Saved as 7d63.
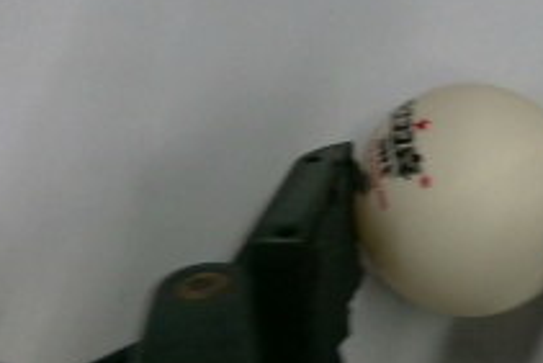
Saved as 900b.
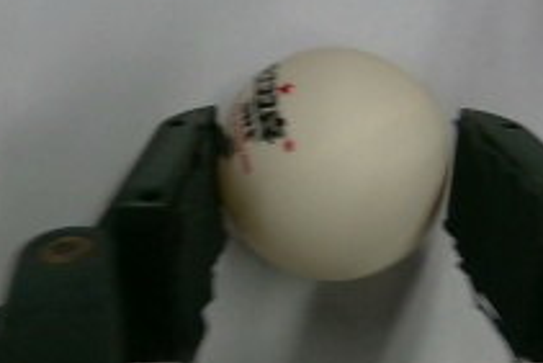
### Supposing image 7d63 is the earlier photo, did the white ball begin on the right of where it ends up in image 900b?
Yes

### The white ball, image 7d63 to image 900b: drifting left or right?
Left

